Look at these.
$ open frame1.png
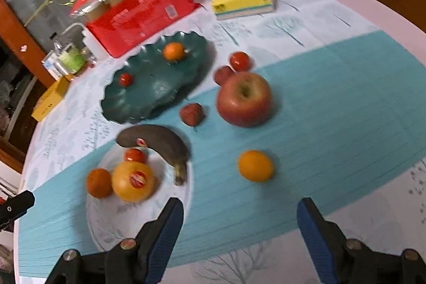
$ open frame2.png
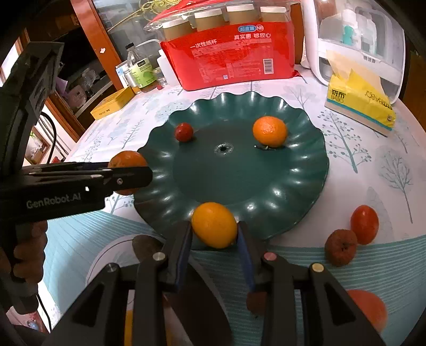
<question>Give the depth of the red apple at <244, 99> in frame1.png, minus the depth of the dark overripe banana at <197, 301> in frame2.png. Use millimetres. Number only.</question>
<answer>128</answer>
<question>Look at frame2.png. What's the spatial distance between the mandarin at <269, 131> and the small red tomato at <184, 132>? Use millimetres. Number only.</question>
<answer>117</answer>
